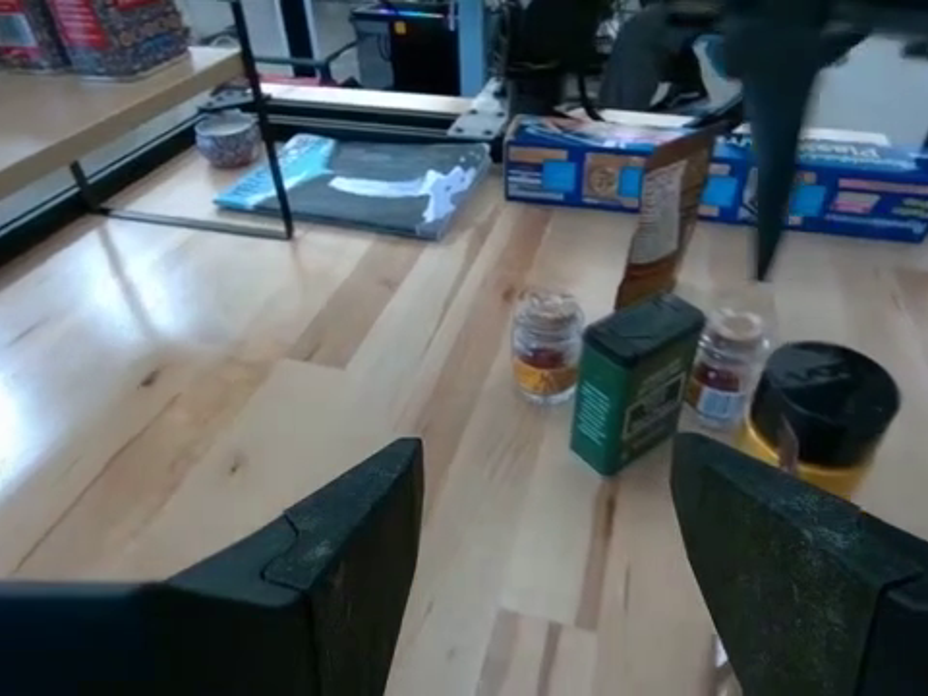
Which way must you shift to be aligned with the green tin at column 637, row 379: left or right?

Right

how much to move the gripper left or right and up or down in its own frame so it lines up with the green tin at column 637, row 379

Right by 5.9 cm and down by 5.3 cm

